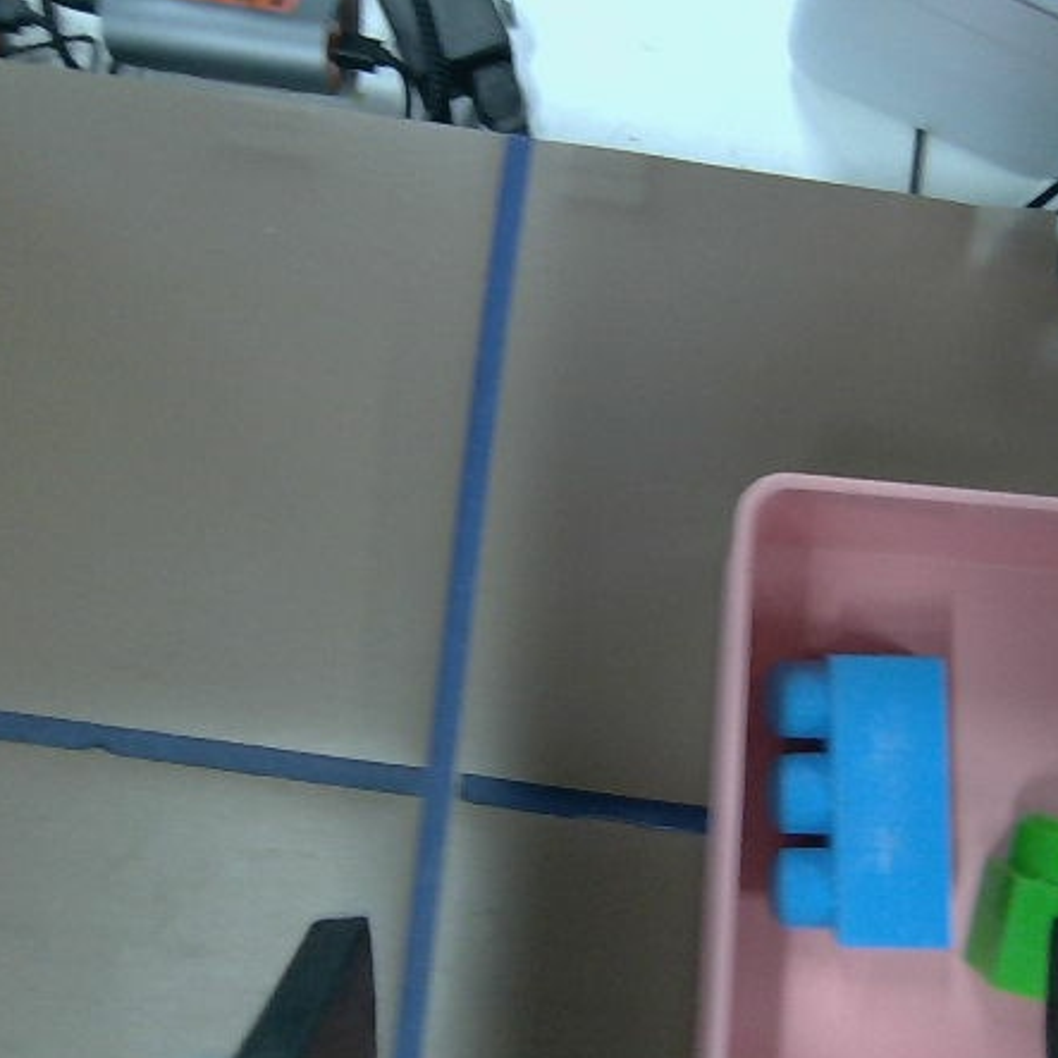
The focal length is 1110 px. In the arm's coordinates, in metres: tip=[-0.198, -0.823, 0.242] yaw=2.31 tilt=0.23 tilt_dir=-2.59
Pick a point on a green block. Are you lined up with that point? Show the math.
Green block: pixel (1047, 880)
Going straight down, the gripper lands at: (645, 775)
Error right in the picture ≈ 0.132 m
Error up in the picture ≈ -0.034 m
Picture right, in the arm's axes = (cos(yaw), sin(yaw)) = (cos(2.31), sin(2.31)) = (-0.674, 0.739)
Picture up, in the arm's axes = (-sin(yaw), cos(yaw)) = (-0.739, -0.674)
Move = error right × picture right + error up × picture up = 0.132 × (-0.674, 0.739) + (-0.034) × (-0.739, -0.674) = (-0.064, 0.120) m
Goal = tip + move = (-0.198, -0.823) + (-0.064, 0.120) = (-0.262, -0.703) m
Length of the move = √((-0.064)² + 0.120²) = 0.136 m
Lined up (within 0.02 m)? 0.136 ≥ 0.02, so no
